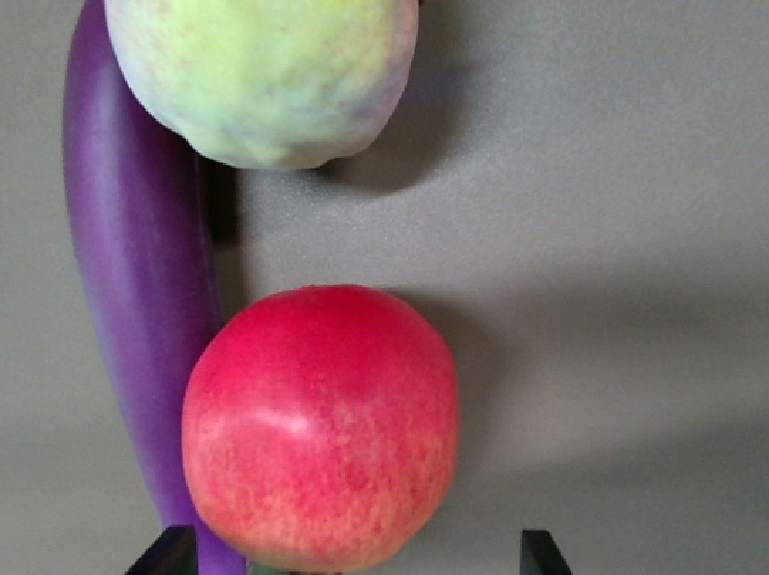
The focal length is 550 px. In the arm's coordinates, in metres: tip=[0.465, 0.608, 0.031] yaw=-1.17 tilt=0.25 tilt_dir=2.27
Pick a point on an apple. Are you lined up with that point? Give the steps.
Apple: pixel (321, 409)
Going straight down, the gripper lands at: (393, 487)
Gap right in the picture ~ 0.001 m
Gap up in the picture ~ 0.052 m
Picture right, in the arm's axes = (cos(yaw), sin(yaw)) = (cos(-1.17), sin(-1.17)) = (0.390, -0.921)
Picture up, in the arm's axes = (-sin(yaw), cos(yaw)) = (0.921, 0.390)
Move = gap right * picture right + gap up * picture up = 0.001 * (0.390, -0.921) + 0.052 * (0.921, 0.390) = (0.048, 0.019) m
New position = tip + move = (0.465, 0.608) + (0.048, 0.019) = (0.513, 0.627) m
Distance to move = sqrt(0.048**2 + 0.019**2) = 0.052 m
Lined up (within 0.02 m)? 0.052 >= 0.02, so no
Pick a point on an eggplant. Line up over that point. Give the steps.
Eggplant: pixel (132, 172)
Going straight down, the gripper lands at: (393, 487)
Gap right in the picture ~ -0.062 m
Gap up in the picture ~ 0.107 m
Picture right, in the arm's axes = (cos(yaw), sin(yaw)) = (cos(-1.17), sin(-1.17)) = (0.390, -0.921)
Picture up, in the arm's axes = (-sin(yaw), cos(yaw)) = (0.921, 0.390)
Move = gap right * picture right + gap up * picture up = -0.062 * (0.390, -0.921) + 0.107 * (0.921, 0.390) = (0.074, 0.099) m
New position = tip + move = (0.465, 0.608) + (0.074, 0.099) = (0.539, 0.707) m
Distance to move = sqrt(0.074**2 + 0.099**2) = 0.124 m
Lined up before the move (within 0.02 m)? 0.124 >= 0.02, so no
